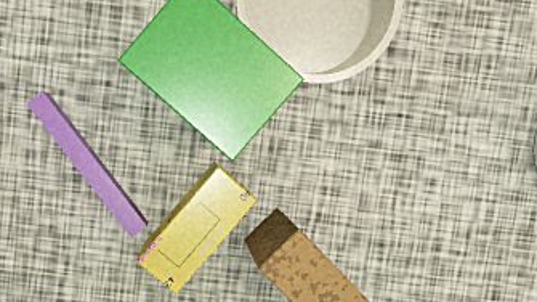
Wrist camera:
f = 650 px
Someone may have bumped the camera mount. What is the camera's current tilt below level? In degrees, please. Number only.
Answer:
82
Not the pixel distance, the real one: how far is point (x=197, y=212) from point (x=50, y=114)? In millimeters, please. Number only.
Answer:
108
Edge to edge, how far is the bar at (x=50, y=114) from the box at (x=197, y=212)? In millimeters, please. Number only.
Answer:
6
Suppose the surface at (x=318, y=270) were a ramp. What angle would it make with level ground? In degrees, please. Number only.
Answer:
0
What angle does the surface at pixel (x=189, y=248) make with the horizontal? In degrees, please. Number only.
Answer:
0
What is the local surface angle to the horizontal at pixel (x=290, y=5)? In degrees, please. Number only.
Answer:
0
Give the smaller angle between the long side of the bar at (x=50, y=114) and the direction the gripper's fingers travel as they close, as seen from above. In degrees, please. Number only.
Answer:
52
